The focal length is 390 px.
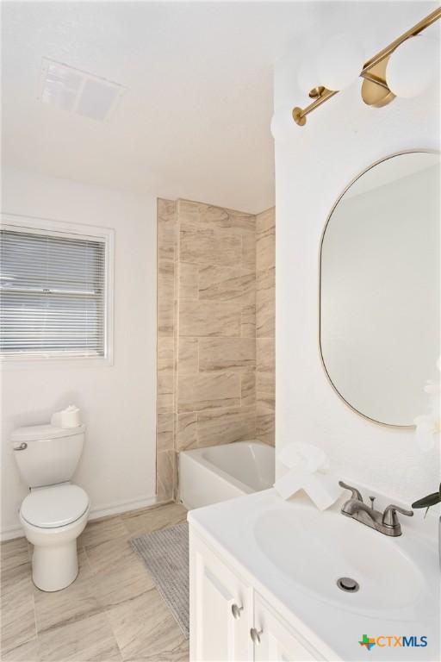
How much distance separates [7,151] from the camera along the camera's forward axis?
236 cm

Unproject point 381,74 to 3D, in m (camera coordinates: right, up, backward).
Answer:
(0.48, 0.77, -1.16)

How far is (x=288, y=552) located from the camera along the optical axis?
115 cm

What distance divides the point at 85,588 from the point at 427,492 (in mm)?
1925

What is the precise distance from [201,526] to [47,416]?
6.30 ft

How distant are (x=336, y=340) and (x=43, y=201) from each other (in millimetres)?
2325

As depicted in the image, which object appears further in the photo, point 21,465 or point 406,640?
point 21,465

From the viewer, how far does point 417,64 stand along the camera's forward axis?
998 millimetres

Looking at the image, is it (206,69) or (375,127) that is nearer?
(375,127)

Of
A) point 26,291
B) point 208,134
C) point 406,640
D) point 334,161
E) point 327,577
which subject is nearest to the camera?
point 406,640

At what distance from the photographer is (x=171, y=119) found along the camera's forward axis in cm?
199

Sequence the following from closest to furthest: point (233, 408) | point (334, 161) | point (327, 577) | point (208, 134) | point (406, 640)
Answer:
point (406, 640)
point (327, 577)
point (334, 161)
point (208, 134)
point (233, 408)

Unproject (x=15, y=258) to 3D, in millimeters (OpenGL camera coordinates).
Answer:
(-1400, 496, -2641)

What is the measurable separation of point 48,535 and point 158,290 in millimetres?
1829

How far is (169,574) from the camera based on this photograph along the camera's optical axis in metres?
2.22

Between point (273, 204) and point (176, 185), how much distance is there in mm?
877

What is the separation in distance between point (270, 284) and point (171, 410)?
1358 millimetres

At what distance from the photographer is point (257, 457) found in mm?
3207

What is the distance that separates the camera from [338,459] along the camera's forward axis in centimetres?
135

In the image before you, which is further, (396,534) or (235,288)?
(235,288)

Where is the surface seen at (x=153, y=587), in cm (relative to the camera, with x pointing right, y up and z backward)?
(-37, -140, -212)

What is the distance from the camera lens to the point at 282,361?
1.62 meters

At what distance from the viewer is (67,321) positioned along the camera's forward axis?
2812 mm
